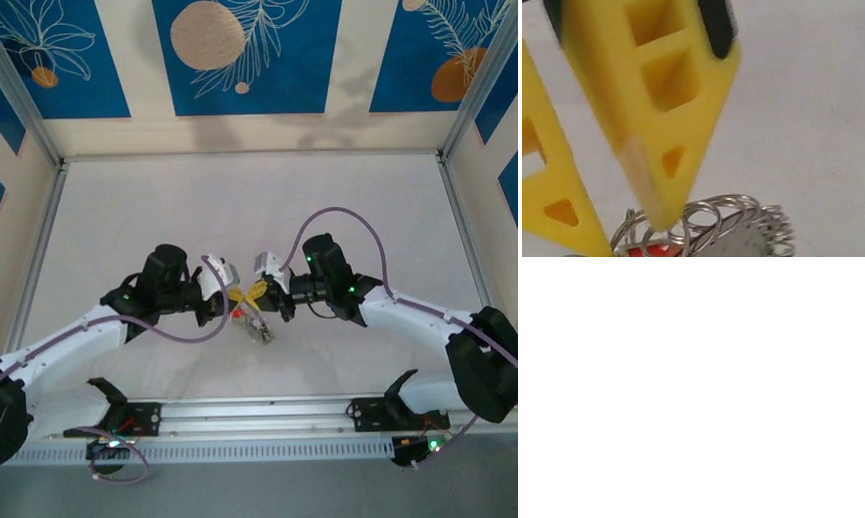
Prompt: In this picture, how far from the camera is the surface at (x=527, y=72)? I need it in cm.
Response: Maybe 8 cm.

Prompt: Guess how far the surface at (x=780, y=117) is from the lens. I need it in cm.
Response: Estimated at 32 cm.

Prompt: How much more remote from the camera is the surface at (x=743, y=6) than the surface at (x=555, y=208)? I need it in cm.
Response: Around 31 cm deeper.

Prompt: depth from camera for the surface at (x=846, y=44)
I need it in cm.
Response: Looks like 36 cm.

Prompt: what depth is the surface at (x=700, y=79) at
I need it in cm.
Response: It's about 9 cm away.

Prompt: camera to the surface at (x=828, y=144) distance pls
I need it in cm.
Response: Around 30 cm.

